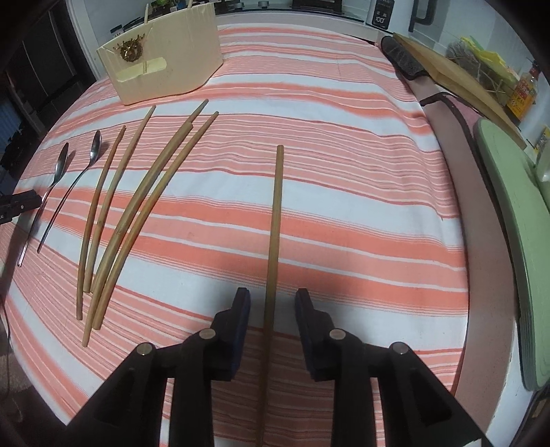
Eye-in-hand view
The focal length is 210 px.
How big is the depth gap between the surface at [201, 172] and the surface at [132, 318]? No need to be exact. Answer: 2 in.
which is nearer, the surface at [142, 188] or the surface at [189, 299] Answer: The surface at [189, 299].
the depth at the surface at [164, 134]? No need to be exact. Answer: 7 in.
